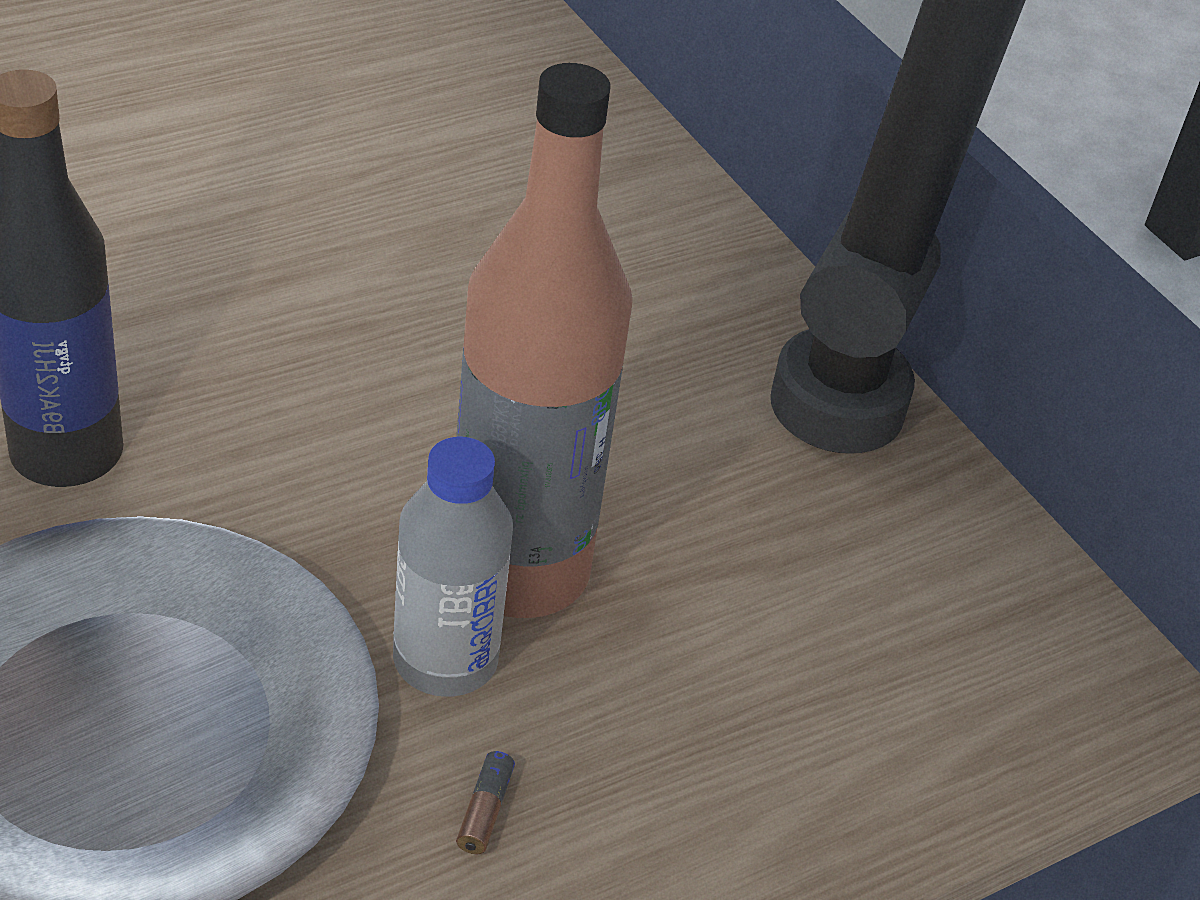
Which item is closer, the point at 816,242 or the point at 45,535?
the point at 45,535

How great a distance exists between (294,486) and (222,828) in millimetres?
224

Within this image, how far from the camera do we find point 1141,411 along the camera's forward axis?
0.993 meters

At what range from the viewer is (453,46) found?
4.446 ft

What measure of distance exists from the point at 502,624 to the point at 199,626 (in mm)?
152

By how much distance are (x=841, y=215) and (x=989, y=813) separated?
1.332 ft

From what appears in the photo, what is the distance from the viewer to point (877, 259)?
1.019 metres

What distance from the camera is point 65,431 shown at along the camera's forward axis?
3.254 ft

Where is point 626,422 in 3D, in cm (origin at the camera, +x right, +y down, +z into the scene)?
(1.5, -1.6, 110.1)

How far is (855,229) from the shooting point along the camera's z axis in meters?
1.019

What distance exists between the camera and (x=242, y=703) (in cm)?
92.7

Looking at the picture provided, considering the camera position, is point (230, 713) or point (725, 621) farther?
point (725, 621)

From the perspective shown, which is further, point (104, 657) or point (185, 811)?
point (104, 657)

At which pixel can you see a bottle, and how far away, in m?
(550,349), 0.859 m

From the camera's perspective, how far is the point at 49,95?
87.7cm

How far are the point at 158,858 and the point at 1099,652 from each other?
19.36 inches

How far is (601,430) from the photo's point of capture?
3.004ft

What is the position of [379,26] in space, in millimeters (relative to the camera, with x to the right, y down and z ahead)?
(-156, -300, 1363)
